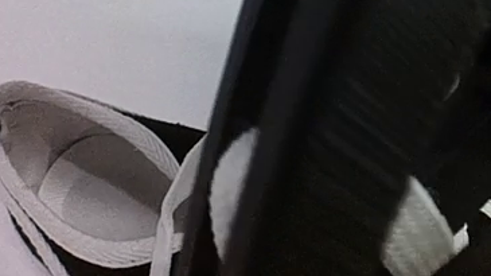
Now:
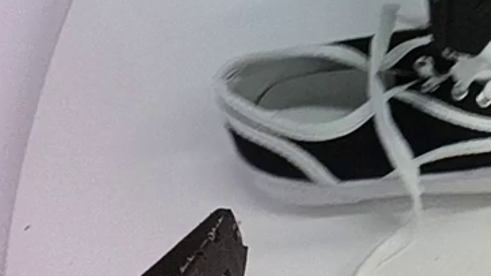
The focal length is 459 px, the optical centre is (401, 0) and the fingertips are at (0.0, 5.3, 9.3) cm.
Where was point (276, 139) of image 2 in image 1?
[28, 221]
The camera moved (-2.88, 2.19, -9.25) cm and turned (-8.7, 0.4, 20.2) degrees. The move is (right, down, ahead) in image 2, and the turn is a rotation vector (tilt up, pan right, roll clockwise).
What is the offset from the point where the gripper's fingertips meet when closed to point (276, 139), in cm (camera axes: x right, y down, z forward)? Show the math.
Match in image 1: (28, 221)
Lens distortion: too large to triangulate
Depth by eye ≈ 19.7 cm
Right of the camera ≈ -5.7 cm
Down from the camera ≈ 6.3 cm
From the fingertips = (right, down, depth) − fingertips = (-5.7, 6.3, 19.7) − (0.0, 5.3, 9.3) = (-5.7, 1.0, 10.4) cm
Between the fingers? no
